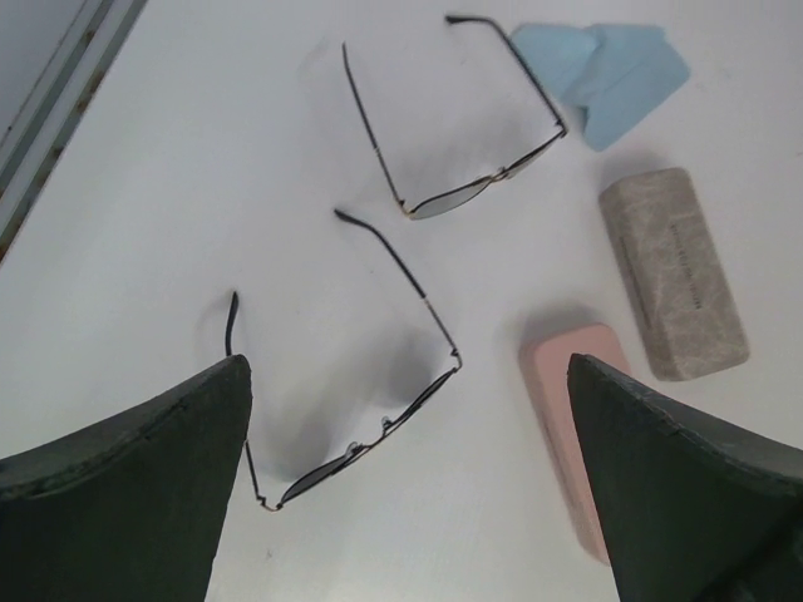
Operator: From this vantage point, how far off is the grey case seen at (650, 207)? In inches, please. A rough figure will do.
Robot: Roughly 16 in.
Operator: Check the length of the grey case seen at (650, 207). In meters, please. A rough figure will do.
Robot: Roughly 0.16 m.
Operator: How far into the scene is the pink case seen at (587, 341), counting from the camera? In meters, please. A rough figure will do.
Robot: Roughly 0.38 m.
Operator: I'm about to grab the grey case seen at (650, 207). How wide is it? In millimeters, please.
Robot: Roughly 71 mm.
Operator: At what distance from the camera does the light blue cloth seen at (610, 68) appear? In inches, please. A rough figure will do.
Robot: Roughly 18 in.
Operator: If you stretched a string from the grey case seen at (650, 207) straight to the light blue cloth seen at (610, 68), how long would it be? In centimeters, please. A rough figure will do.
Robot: Roughly 14 cm.
